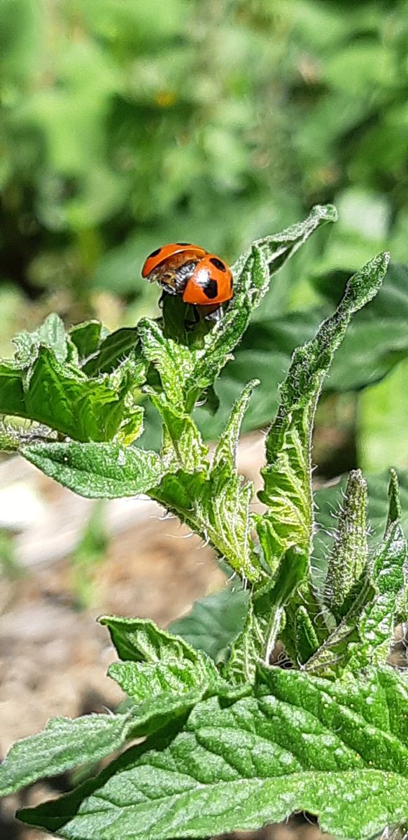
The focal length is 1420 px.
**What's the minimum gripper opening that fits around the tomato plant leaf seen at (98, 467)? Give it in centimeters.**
That'd be about 0.5 cm.

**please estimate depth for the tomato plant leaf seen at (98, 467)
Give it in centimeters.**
It's roughly 11.9 cm from the lens.

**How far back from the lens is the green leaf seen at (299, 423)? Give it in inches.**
Approximately 5.1 in.

